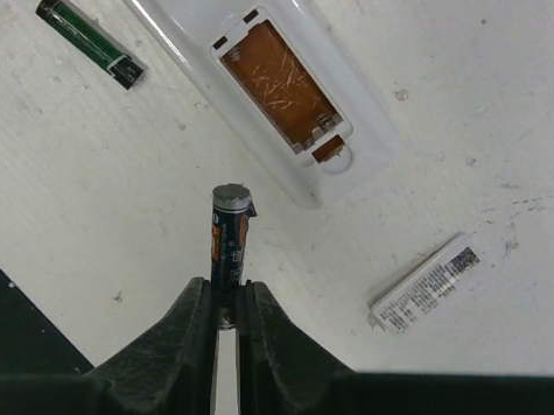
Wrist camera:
If air were blown at the green battery at pixel (63, 16) from the outside inward toward the photo's middle, which way would the green battery at pixel (63, 16) be pushed, right or left?
[1] left
[2] right
Answer: 2
On a slide of this picture viewed from its printed side, which way from the small white barcoded tag at pixel (413, 299) is the green battery at pixel (63, 16), left or right?
[1] left
[2] right
Answer: 1
